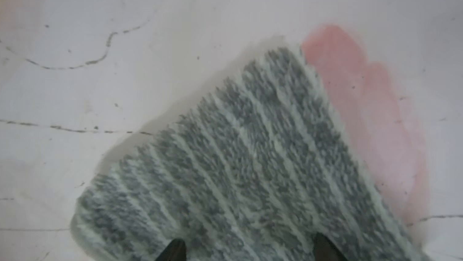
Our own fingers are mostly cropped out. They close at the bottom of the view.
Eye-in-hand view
[request] Which direction along each gripper axis, and how far, to get the fingertips on the fluffy grey cloth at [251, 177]? In centimetres, please.
[reply] Shift 0.1cm right, 2.6cm up and 1.7cm forward.
